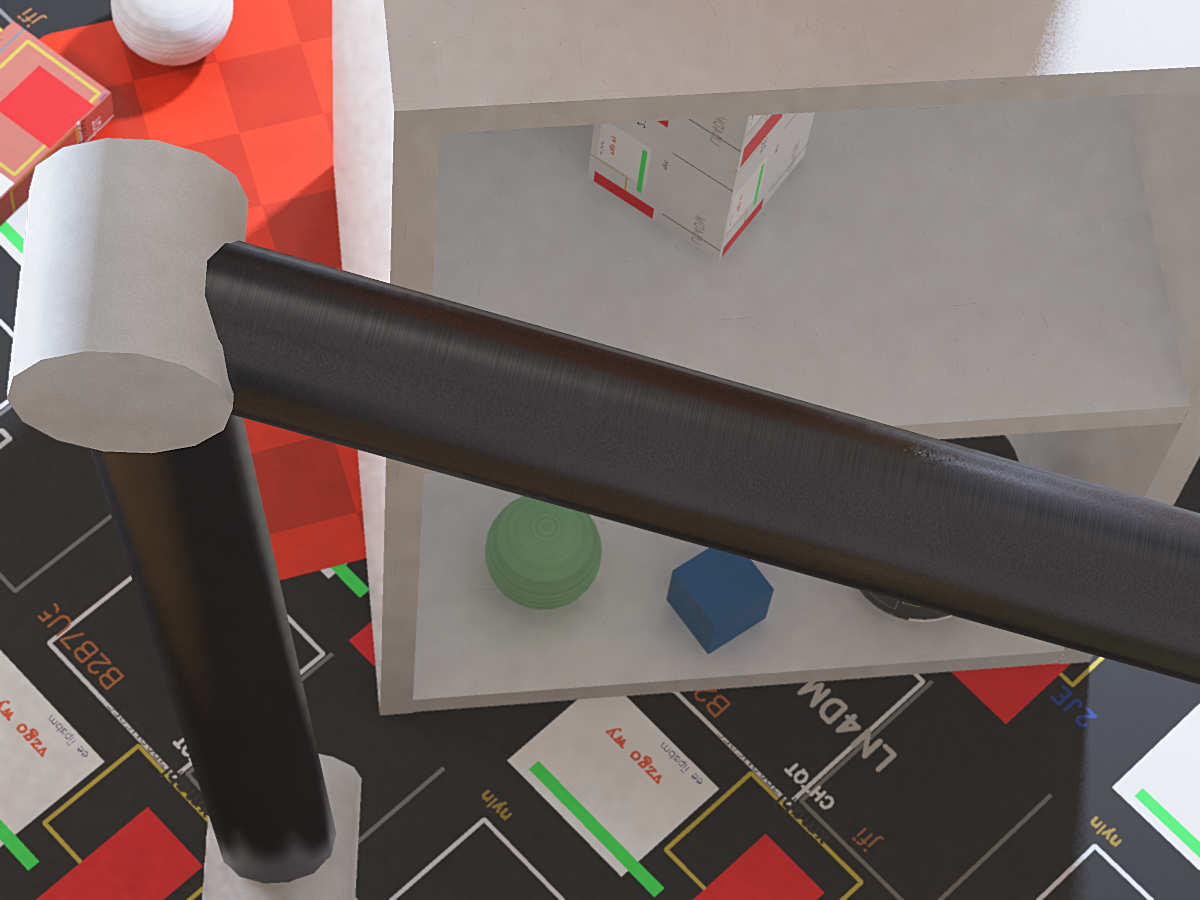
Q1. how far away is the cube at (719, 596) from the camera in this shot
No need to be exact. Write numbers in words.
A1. Five feet

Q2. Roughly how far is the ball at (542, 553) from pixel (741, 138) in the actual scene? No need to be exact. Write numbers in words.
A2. One foot

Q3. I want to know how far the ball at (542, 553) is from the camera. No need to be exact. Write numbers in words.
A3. Five feet

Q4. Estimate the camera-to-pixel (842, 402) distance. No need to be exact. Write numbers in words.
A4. Four feet

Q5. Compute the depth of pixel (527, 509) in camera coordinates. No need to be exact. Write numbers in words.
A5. Five feet

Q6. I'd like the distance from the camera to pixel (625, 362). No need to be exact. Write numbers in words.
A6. Three feet

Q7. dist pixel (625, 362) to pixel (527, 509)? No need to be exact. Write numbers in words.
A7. Two feet

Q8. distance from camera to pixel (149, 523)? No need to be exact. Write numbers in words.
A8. Three feet

